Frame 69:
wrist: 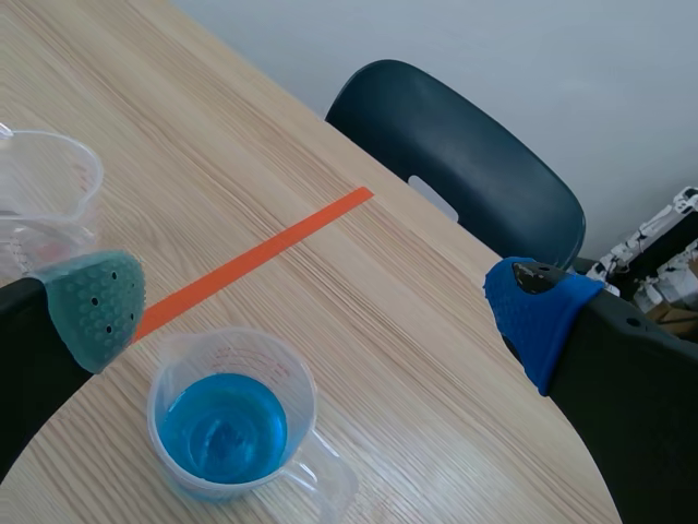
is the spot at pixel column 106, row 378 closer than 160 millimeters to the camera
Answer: no
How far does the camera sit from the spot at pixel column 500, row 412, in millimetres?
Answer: Roughly 403 millimeters.
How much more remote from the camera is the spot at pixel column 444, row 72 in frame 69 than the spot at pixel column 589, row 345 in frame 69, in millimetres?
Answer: That's about 1037 millimeters.
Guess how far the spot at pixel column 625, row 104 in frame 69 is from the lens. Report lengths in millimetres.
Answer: That's 1164 millimeters.
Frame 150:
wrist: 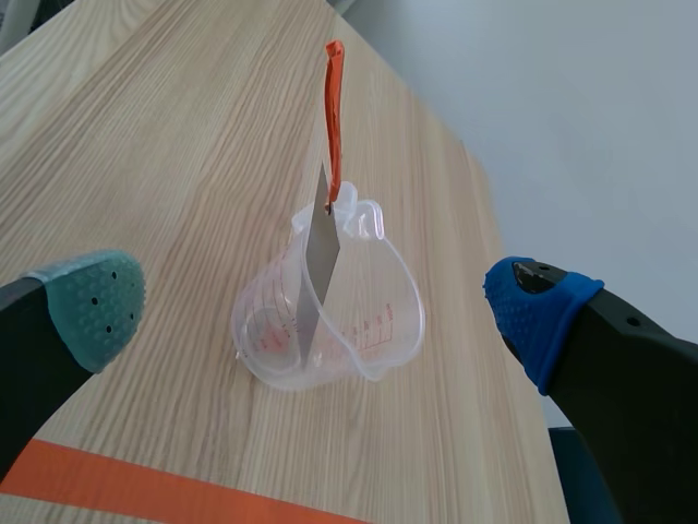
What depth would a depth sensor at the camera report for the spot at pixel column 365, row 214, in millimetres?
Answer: The spot at pixel column 365, row 214 sits about 280 millimeters away.
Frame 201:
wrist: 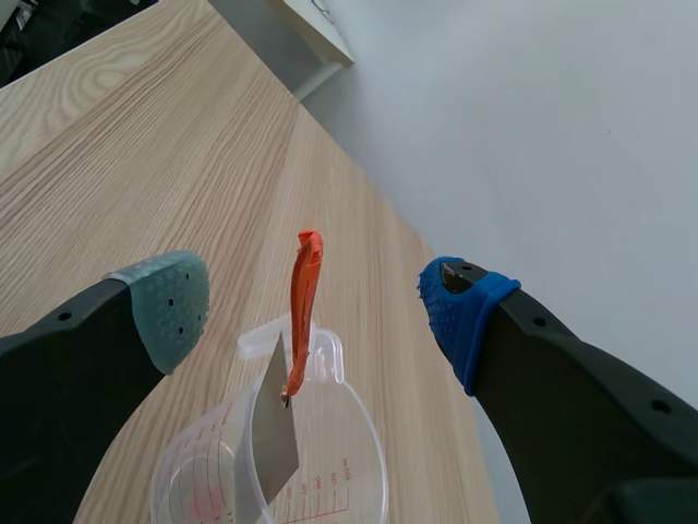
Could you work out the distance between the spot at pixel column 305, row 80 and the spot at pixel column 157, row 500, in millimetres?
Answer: The distance is about 1141 millimeters.
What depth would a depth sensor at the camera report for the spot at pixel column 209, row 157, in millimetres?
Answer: It's roughly 391 millimeters from the lens.
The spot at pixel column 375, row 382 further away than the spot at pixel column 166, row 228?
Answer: yes
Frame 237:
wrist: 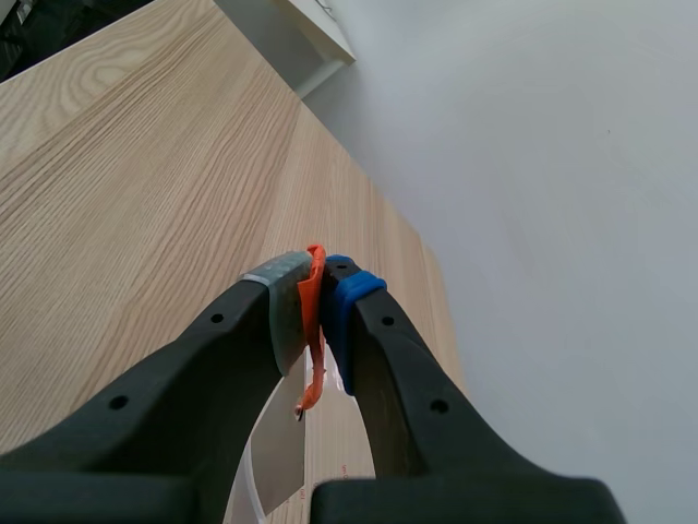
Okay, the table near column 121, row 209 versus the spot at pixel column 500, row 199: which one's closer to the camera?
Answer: Going with the table near column 121, row 209.
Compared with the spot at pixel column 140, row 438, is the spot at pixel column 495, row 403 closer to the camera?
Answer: no
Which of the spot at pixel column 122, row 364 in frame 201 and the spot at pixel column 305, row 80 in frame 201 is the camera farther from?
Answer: I think the spot at pixel column 305, row 80 in frame 201.
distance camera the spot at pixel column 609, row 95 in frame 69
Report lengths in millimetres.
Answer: It's roughly 1146 millimeters from the lens.
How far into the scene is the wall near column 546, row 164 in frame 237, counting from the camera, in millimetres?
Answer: The camera is 944 millimeters from the wall near column 546, row 164 in frame 237.
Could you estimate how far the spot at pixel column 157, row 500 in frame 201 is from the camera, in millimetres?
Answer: Its depth is about 204 millimeters.
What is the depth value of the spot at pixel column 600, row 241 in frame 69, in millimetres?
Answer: Approximately 1603 millimeters.
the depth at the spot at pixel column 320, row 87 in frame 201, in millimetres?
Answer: Depth: 1207 millimeters.
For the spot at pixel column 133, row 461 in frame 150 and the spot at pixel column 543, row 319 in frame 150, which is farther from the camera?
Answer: The spot at pixel column 133, row 461 in frame 150 is further away.
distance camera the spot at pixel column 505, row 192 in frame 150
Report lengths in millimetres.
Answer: Around 1036 millimeters.
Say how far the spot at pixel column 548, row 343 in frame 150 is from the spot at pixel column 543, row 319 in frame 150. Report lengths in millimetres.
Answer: Just about 6 millimeters.
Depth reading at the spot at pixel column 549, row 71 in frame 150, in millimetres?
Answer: About 934 millimeters from the camera.
